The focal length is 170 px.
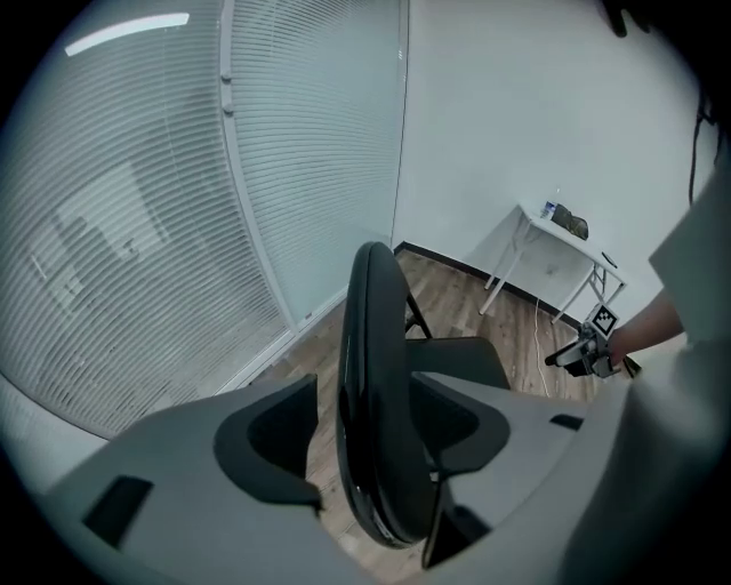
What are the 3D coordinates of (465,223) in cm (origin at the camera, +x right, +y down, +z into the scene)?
(85.8, -59.9, 131.4)

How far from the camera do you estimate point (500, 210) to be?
107.9 centimetres

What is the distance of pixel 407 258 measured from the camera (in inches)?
67.44

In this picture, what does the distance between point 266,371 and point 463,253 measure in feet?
5.94

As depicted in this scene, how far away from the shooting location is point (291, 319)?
0.91 metres

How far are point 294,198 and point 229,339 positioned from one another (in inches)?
27.05

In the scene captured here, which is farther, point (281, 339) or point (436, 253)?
point (436, 253)

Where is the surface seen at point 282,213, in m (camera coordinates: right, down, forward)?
(-0.336, -0.320, 0.619)

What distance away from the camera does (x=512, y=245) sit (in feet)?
3.65

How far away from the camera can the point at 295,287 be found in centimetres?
85.6

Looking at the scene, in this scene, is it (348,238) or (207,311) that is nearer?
(207,311)

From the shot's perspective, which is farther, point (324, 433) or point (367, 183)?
point (367, 183)

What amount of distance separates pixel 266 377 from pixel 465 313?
4.609ft

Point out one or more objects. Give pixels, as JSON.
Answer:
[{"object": "backrest", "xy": [369, 319]}, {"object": "white table", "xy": [564, 233]}]

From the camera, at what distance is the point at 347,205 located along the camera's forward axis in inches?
35.41

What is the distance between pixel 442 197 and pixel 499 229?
548 millimetres

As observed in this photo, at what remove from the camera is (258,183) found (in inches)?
19.11

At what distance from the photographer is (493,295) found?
105.5 cm
